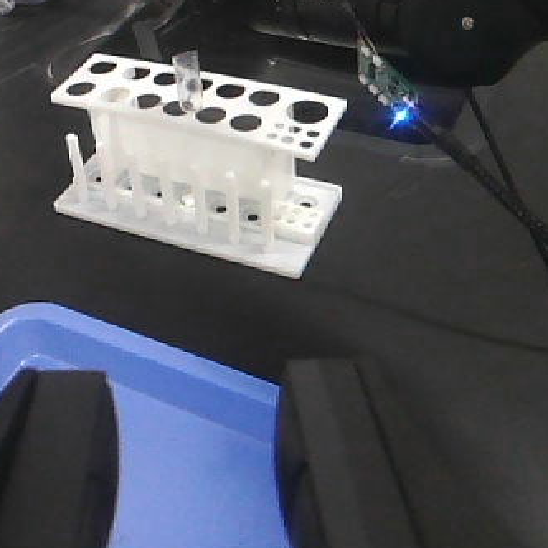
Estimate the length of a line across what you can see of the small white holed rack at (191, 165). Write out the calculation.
Real span: about 13.7 cm
Edges: (175, 245), (212, 72)
Apparent span = sqrt((212 - 175)^2 + (245 - 72)^2) = 177 px
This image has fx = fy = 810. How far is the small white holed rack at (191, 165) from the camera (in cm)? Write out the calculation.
Depth = focal length * real span / apparent span = 810 * 13.7 / 177 = 62.7 cm
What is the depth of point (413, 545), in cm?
7.9
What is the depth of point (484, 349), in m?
0.53
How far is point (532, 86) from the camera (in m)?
0.75
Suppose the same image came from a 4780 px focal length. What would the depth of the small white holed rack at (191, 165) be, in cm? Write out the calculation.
Depth = focal length * real span / apparent span = 4780 * 13.7 / 177 = 370.0 cm
